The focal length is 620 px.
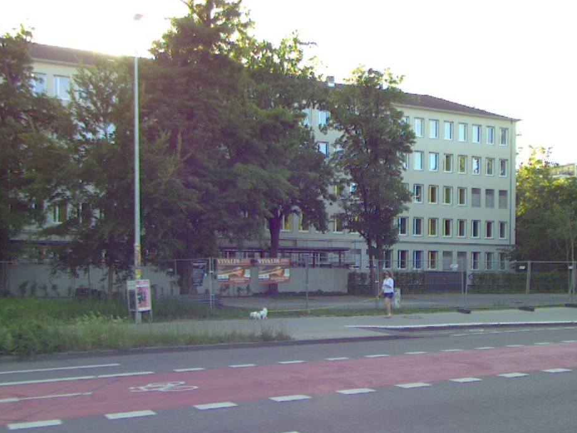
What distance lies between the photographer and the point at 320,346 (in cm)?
1297

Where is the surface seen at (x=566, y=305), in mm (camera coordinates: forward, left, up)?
(26055, -11590, -3623)

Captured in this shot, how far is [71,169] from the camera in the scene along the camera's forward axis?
21.0 meters

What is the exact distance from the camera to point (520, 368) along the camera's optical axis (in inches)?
378

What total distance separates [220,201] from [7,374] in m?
17.3

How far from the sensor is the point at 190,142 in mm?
25911

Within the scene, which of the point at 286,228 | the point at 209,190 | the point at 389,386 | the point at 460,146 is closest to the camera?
the point at 389,386

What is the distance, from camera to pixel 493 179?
67.3 metres

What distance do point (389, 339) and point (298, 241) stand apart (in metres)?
32.2

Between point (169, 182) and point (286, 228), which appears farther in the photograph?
point (286, 228)

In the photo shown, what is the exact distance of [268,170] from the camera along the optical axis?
27.9m

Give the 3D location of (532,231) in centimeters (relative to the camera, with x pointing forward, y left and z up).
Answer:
(6173, -2389, -157)

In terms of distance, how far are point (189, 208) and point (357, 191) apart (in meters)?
25.3

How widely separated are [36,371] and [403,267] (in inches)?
1696

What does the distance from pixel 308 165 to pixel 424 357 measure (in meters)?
33.0

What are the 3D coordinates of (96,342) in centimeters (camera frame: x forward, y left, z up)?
(1284, 408, -257)

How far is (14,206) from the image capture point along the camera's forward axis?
37036 mm

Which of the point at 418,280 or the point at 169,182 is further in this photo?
the point at 418,280

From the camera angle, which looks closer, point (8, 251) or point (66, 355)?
point (66, 355)

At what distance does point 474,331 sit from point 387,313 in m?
4.83

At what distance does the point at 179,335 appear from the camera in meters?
13.7

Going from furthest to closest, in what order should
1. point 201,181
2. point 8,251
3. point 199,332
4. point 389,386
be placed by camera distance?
point 8,251, point 201,181, point 199,332, point 389,386

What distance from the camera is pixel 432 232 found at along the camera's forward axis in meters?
63.6
